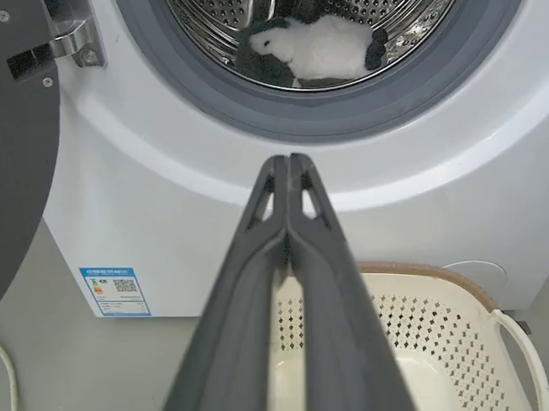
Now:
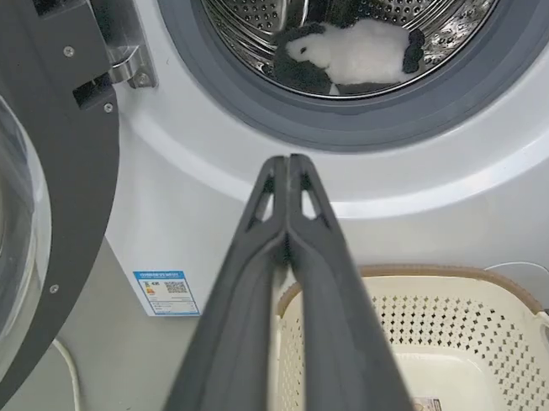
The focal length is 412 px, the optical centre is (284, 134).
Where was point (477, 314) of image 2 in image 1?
[433, 314]
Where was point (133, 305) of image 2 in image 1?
[79, 304]
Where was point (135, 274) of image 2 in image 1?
[81, 270]
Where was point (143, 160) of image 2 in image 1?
[89, 144]
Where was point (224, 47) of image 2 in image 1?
[180, 29]
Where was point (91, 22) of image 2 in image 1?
out of view
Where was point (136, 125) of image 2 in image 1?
[81, 106]
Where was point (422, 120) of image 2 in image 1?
[380, 111]
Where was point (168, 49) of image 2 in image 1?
[118, 25]
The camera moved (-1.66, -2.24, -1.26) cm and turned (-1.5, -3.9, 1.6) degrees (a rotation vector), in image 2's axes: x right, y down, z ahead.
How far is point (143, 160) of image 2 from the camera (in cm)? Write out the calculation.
In image 1: (89, 144)
Lens distortion: small
Corrected for the turn = (89, 144) rotated by (1.5, 3.9, -1.6) degrees = (123, 138)
Disparity in y = 138 − 160 = -22 px
Pixels from centre = 138 − 134 = 4 px
Depth = (focal length × move down − pixels from centre × move ahead) ÷ disparity = (412 × (-2.24) − 4 × (-1.26)) ÷ (-22) = (-922.88 − (-5.04)) ÷ (-22) = -917.84 ÷ (-22) = 41.7 cm
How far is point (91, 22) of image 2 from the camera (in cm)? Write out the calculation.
In image 1: out of view, so can't triangulate
Depth ≈ 30.9 cm
